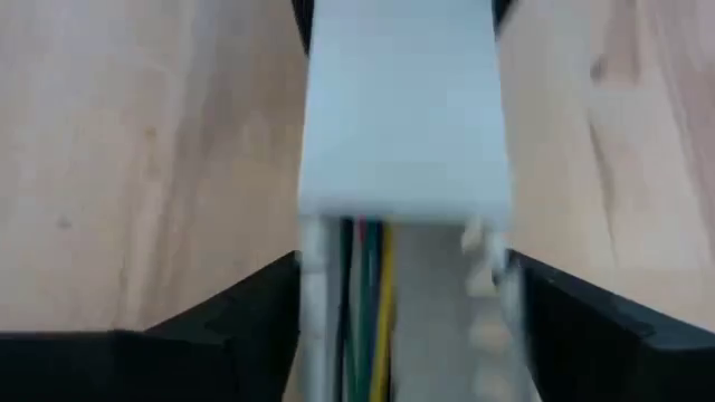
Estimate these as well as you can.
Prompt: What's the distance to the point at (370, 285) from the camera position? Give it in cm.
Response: approximately 10 cm

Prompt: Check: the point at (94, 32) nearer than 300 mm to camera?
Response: yep

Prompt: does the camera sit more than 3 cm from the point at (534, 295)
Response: yep

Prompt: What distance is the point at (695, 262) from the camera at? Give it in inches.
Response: approximately 7 in

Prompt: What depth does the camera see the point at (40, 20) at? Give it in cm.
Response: approximately 15 cm

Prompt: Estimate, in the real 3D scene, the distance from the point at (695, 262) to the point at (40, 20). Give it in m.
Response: approximately 0.31 m

